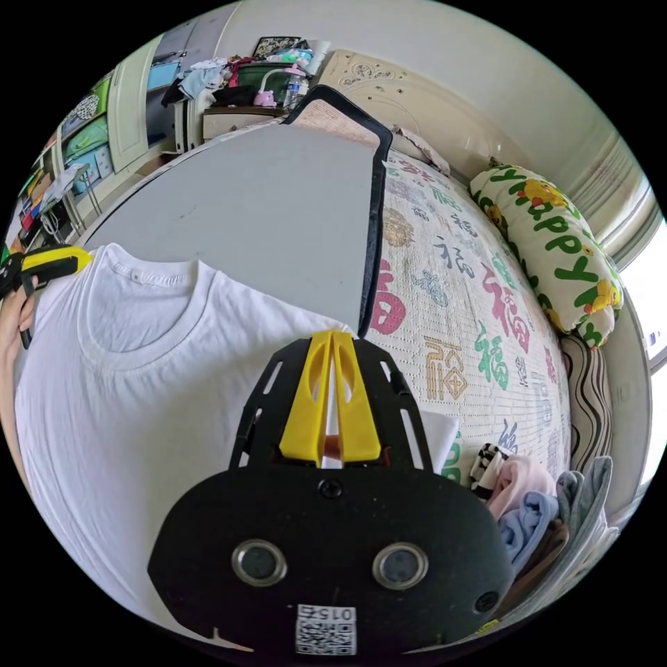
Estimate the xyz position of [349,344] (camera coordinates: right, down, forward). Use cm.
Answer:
(0.9, 0.3, 10.8)

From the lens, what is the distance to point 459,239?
1.480 ft

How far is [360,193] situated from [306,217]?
190mm

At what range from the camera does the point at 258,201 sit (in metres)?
0.263

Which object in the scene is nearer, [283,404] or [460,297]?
[283,404]

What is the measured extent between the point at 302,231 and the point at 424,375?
0.857 ft

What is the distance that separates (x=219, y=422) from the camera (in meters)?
0.139

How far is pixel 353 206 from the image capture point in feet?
1.084

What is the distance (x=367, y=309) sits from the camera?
0.786 feet

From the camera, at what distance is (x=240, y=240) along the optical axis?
0.222m

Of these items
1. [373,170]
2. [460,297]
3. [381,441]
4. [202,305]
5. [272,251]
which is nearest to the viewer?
[381,441]

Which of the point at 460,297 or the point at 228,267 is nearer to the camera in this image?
the point at 228,267

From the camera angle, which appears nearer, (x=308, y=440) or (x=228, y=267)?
(x=308, y=440)

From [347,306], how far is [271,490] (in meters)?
0.202

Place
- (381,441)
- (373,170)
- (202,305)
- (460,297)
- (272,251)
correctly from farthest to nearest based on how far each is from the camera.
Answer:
(373,170) > (460,297) > (272,251) > (202,305) > (381,441)

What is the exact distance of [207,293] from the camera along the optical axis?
0.557 ft

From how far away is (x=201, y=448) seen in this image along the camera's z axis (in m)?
0.126

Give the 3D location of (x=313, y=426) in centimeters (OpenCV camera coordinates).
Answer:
(-0.7, 3.2, 6.7)

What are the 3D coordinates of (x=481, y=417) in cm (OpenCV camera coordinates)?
(22.1, 11.7, 22.8)

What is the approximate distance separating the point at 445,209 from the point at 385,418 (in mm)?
773

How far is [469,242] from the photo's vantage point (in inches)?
18.35

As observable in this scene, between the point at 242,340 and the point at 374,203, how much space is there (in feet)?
1.328

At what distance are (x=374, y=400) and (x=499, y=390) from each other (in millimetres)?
331
